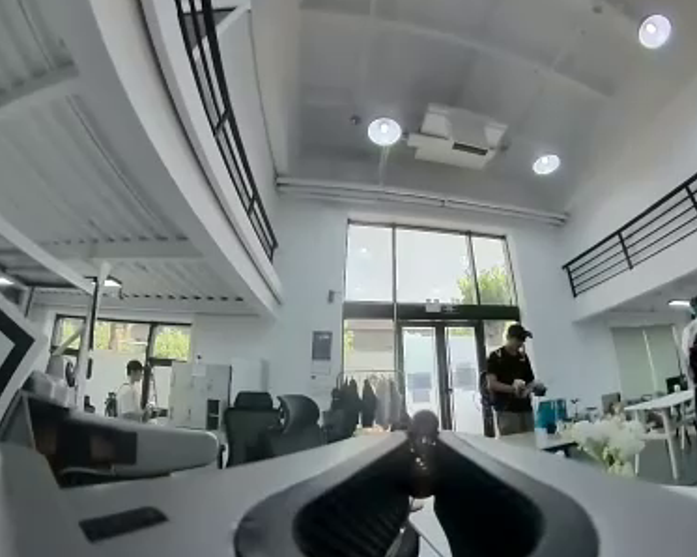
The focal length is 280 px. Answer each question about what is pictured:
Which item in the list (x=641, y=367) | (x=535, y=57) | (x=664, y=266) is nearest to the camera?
(x=664, y=266)

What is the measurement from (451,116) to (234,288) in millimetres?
4078

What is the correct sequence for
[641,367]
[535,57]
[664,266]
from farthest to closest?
[641,367] > [535,57] > [664,266]

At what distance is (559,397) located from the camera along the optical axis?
3.906 metres

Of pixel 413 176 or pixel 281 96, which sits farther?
pixel 413 176

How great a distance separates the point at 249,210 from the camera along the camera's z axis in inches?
149.93

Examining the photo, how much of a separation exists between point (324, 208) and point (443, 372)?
12.651 ft

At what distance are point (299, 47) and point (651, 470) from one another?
7.291 meters

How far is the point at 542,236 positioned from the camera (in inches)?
211.29

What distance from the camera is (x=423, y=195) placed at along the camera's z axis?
519.0 centimetres

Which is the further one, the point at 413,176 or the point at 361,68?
the point at 413,176

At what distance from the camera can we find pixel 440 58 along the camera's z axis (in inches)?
149.34

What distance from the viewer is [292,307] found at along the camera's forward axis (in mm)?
4751

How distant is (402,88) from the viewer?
4378mm

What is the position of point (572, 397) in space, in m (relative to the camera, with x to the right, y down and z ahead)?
(4.083, 2.244, 3.881)

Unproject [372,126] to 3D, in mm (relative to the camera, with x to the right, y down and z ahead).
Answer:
(293, -2375, 4159)

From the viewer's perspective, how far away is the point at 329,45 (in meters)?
3.884

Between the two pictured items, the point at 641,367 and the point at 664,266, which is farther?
the point at 641,367

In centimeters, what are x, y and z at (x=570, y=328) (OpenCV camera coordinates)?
(441.6, 97.7, 444.8)

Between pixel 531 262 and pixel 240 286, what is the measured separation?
5.400 m

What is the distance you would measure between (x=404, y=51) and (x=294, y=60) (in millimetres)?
1769

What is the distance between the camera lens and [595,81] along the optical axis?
324.6cm

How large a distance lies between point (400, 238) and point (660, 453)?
5598 mm
